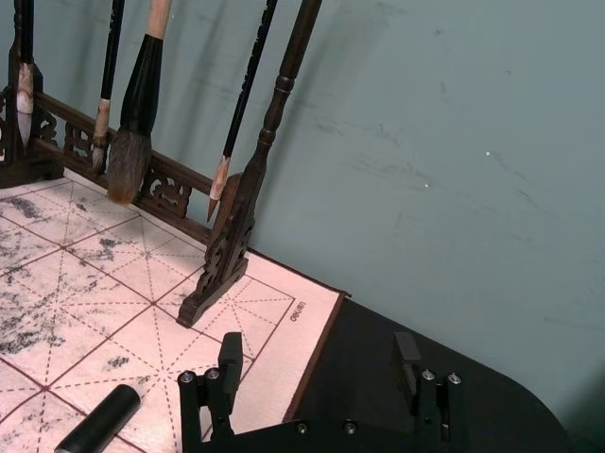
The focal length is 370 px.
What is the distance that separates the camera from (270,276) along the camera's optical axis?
1.321 ft

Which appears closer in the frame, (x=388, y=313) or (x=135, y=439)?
(x=135, y=439)

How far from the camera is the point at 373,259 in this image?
0.412 m

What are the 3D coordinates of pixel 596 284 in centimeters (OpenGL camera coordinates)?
(28.7, -5.6, -35.7)

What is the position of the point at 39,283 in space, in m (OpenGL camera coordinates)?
(-0.205, -0.045, -0.289)

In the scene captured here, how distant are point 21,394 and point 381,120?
350mm

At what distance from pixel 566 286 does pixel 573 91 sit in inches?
7.29

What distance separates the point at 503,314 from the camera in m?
0.392

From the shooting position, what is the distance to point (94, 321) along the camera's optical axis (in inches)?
10.93

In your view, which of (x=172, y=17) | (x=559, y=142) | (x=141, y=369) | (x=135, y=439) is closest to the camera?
(x=135, y=439)

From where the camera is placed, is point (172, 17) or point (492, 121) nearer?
point (492, 121)

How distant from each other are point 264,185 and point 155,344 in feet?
0.679

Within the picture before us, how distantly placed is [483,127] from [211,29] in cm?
28.5

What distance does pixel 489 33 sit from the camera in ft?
1.036

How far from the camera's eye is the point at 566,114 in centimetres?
31.9

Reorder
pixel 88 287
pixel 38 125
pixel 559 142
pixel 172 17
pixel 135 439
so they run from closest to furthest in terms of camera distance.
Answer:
pixel 135 439 → pixel 88 287 → pixel 559 142 → pixel 38 125 → pixel 172 17

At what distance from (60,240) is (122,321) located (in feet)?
0.375

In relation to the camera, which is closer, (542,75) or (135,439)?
(135,439)

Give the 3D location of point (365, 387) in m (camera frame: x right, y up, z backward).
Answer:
(0.054, -0.135, -0.310)

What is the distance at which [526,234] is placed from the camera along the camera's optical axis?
360 millimetres

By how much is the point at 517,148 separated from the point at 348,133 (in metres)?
0.157

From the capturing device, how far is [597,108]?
1.023 ft

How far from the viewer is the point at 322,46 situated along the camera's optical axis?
1.167 ft
